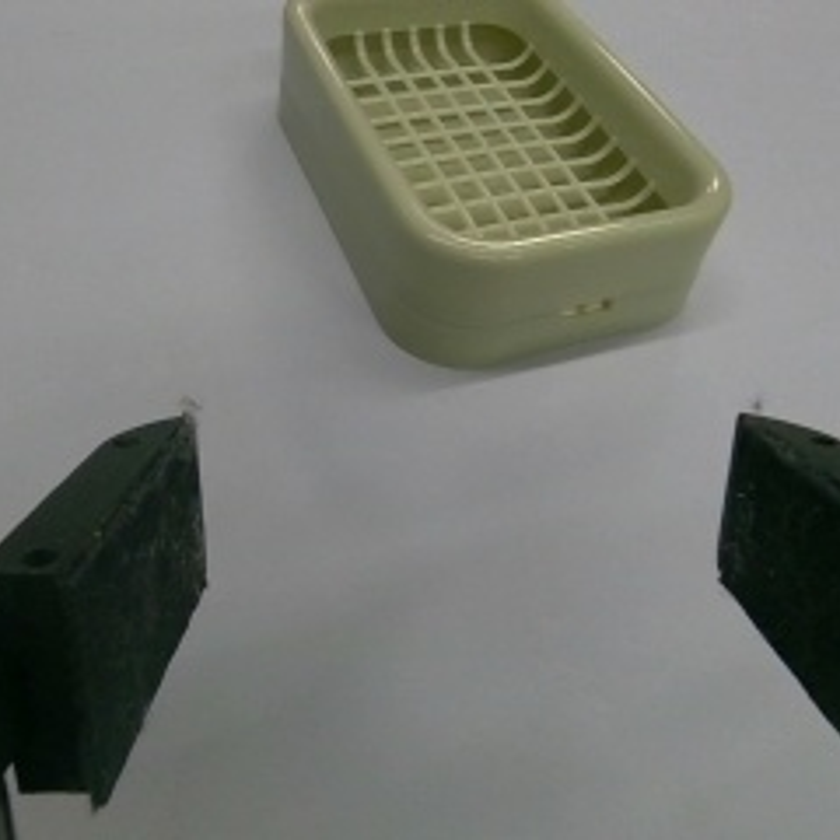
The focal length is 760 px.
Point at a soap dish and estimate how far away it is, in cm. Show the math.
Pixel: (523, 190)
Edges: (313, 183), (726, 183)
Size in pixels = 726 − 313 = 413 px
True size ≈ 10.3 cm
Depth = focal length × true size / size in pixels = 760 × 10.3 / 413 = 19.0 cm
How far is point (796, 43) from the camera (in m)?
0.294
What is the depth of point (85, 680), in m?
0.068
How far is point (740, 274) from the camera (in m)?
0.210
